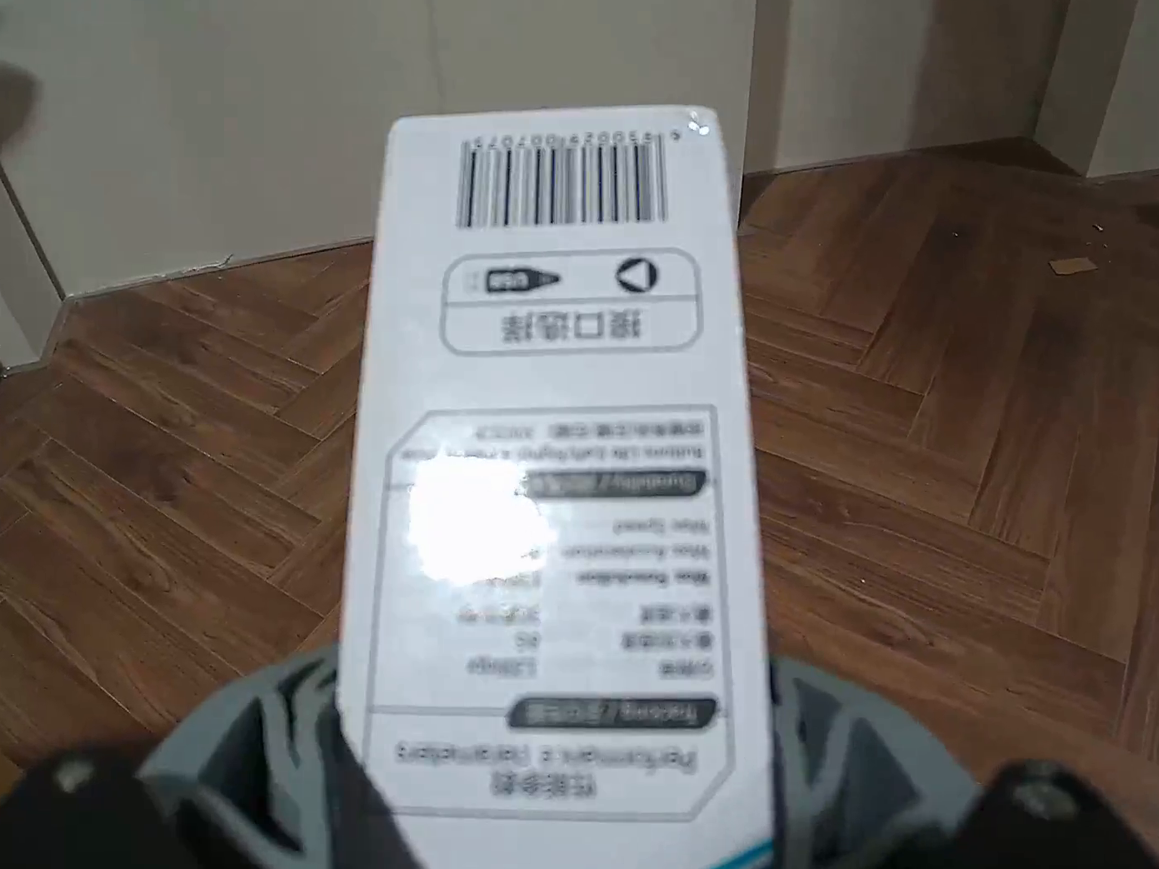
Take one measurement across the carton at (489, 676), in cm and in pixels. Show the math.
True span ≈ 4.4 cm
Edge pixels: (337, 680), (771, 670)
Apparent span = √((771 - 337)² + (680 - 670)²) = 434 px
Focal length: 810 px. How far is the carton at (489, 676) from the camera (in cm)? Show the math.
Distance from the camera = focal length · true span / apparent span = 810 · 4.4 / 434 = 8.2 cm
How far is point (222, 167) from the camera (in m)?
1.409
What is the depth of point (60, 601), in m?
0.976
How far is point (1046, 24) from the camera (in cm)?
155.3
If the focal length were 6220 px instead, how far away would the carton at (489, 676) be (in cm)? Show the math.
Distance from the camera = focal length · true span / apparent span = 6220 · 4.4 / 434 = 63.1 cm
